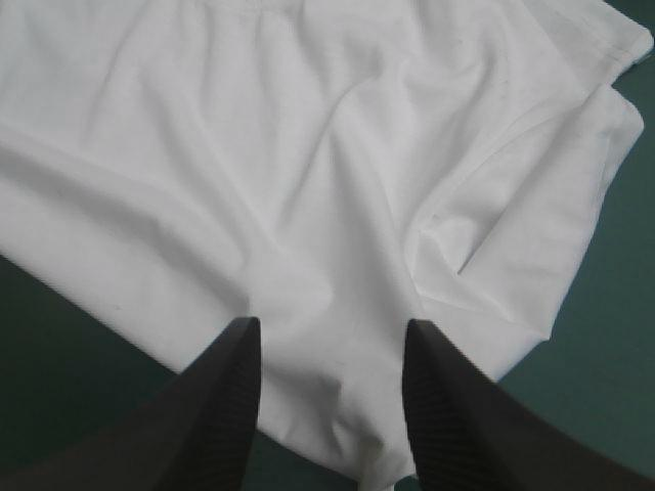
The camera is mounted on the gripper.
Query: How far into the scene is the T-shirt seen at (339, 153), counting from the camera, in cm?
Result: 29 cm, roughly.
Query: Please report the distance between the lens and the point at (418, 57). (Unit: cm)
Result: Close to 30 cm.
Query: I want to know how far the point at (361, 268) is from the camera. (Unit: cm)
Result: Its depth is about 27 cm.
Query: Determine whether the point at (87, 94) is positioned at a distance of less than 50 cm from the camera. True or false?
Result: true
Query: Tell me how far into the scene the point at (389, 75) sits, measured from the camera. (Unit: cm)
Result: Looks like 30 cm.
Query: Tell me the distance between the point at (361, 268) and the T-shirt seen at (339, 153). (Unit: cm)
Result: ~7 cm
